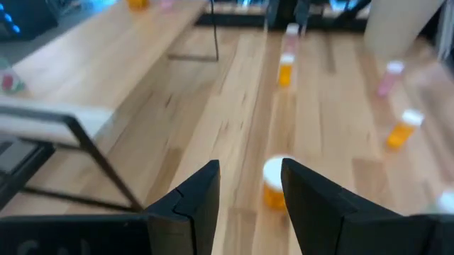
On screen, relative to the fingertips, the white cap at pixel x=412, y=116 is higher.
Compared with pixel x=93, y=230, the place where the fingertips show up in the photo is higher.
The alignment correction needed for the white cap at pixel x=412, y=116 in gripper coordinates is 26 centimetres right and 4 centimetres down.
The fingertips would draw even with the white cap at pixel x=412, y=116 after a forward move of 22 centimetres.
